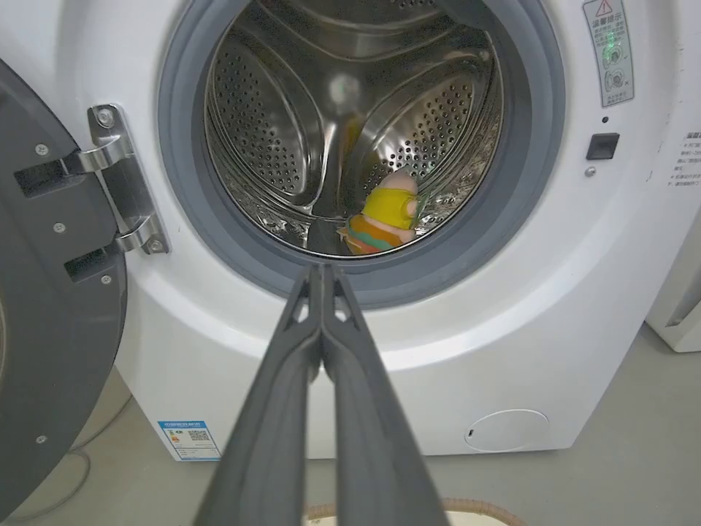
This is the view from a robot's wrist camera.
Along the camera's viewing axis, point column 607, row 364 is 17.3 in out.
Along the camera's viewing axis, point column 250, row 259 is 14.3 in out.
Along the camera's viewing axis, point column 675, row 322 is 28.0 in out.
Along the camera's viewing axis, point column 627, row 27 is 10.2 in out.
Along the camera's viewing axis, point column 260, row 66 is 23.7 in out.
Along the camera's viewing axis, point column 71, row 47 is 9.5 in out.
